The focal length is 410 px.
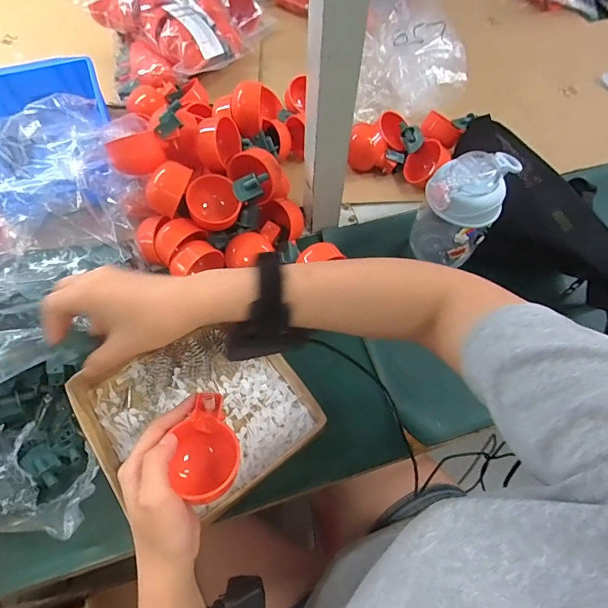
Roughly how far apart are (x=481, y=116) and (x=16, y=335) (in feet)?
2.148

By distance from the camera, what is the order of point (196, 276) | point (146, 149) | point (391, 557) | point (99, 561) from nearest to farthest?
point (391, 557), point (196, 276), point (99, 561), point (146, 149)

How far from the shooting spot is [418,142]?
1.938 feet

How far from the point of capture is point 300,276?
32.1 cm

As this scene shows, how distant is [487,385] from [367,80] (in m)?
0.556

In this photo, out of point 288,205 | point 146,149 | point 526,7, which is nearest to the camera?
point 146,149

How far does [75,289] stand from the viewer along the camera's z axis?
1.009 ft

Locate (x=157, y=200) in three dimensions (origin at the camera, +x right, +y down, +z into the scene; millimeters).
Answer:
(-166, -117, 467)

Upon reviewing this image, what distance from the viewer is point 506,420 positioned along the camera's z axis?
0.868 ft

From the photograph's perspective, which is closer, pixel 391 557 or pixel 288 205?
pixel 391 557

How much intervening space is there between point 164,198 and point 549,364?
406 mm

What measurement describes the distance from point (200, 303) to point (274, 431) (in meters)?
0.169

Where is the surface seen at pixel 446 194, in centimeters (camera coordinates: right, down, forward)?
(14.4, -11.1, 42.0)

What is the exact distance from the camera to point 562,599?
0.187 m

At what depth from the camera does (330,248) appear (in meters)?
0.494

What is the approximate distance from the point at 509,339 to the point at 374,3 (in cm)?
73.5

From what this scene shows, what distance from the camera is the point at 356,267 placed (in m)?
0.330

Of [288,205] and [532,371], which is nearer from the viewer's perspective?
[532,371]

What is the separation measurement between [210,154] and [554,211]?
0.413 meters

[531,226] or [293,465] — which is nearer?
[293,465]

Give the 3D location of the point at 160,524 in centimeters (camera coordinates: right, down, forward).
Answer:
(-9.9, 15.1, 28.1)

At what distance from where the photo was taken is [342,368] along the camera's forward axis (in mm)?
403

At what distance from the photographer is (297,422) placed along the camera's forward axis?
417mm
